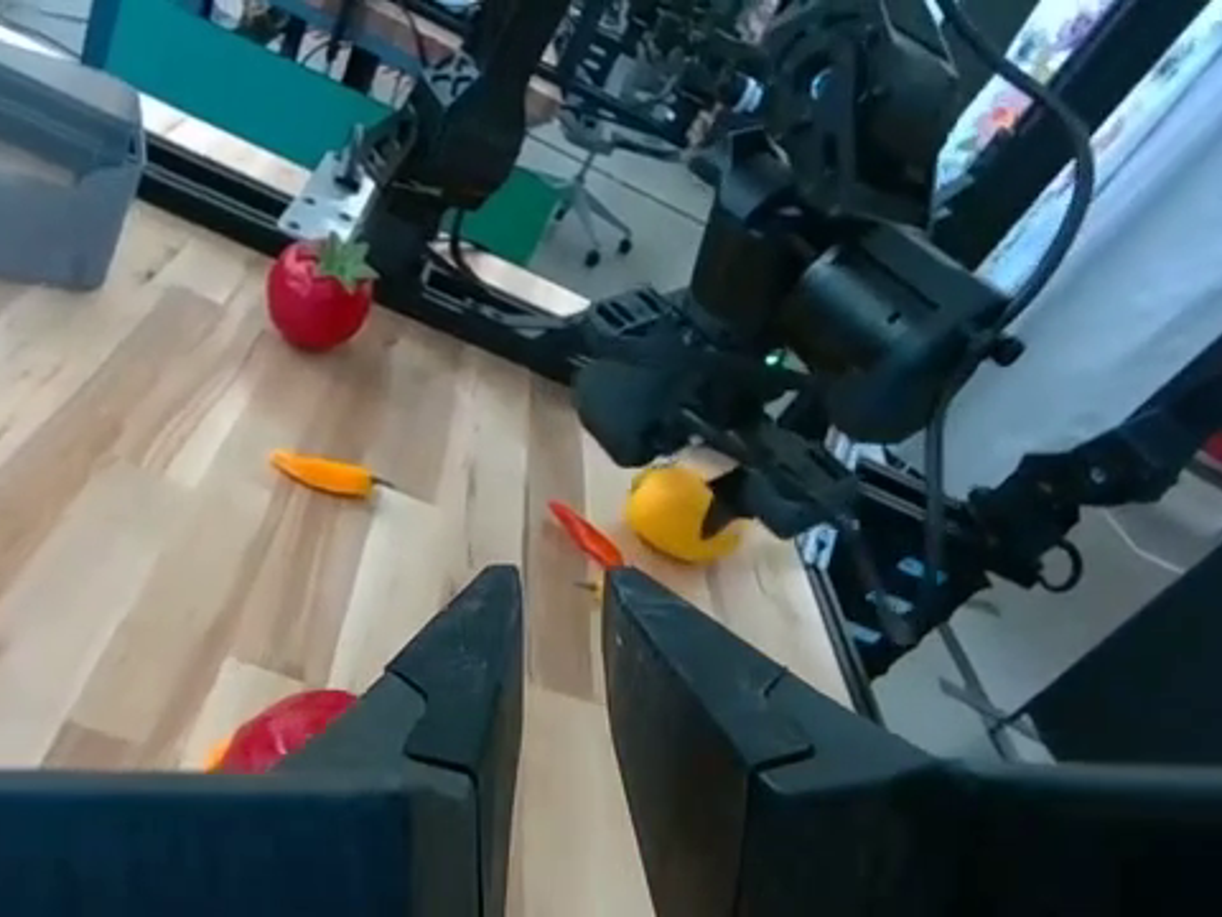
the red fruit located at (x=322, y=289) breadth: 6.4 cm
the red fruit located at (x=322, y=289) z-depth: 50.4 cm
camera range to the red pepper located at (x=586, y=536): 49.9 cm
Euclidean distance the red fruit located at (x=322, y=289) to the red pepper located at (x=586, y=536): 22.0 cm
